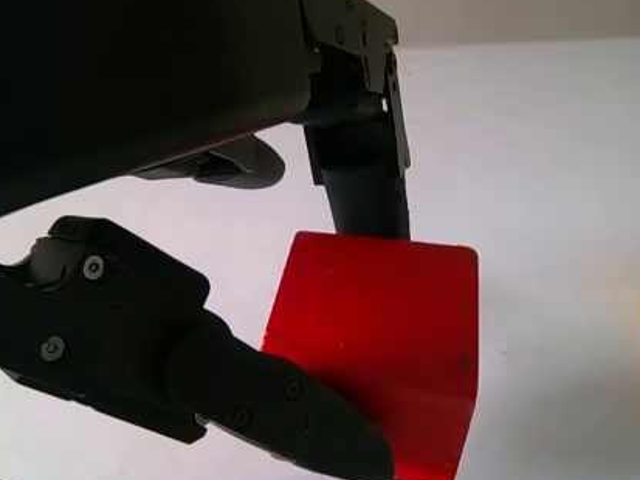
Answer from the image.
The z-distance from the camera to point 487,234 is thirty centimetres.
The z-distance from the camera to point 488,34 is fifty-one centimetres.
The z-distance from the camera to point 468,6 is forty-nine centimetres.
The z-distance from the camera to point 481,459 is twenty-one centimetres.
